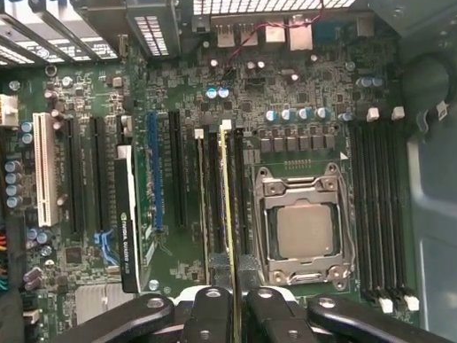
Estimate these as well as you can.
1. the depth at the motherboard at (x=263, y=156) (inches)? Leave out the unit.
11.1
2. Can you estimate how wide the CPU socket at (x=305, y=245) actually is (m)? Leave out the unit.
0.075
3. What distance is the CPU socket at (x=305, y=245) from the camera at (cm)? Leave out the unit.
27.3
